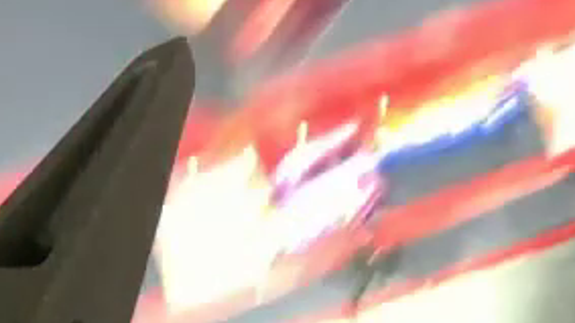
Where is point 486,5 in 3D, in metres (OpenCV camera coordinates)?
(0.100, -0.078, 0.320)

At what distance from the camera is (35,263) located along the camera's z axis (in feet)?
0.302

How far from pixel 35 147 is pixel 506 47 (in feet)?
0.830

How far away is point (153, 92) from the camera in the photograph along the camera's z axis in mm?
114

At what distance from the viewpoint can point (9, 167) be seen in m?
0.380

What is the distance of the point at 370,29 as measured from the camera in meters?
0.336

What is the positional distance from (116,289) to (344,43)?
0.255 metres

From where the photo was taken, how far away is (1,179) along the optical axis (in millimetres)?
379

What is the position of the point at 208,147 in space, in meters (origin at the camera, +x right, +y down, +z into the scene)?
(-0.040, -0.008, 0.369)

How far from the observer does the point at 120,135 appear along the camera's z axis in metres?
0.105

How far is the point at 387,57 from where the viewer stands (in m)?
0.334

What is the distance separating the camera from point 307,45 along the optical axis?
1.131ft

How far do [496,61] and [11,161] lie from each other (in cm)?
26.1

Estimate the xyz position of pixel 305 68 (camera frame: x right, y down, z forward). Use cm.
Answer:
(1.0, -4.8, 34.2)

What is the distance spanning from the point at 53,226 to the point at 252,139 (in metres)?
0.275

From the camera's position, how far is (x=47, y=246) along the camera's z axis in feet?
0.298

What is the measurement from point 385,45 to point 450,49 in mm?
34
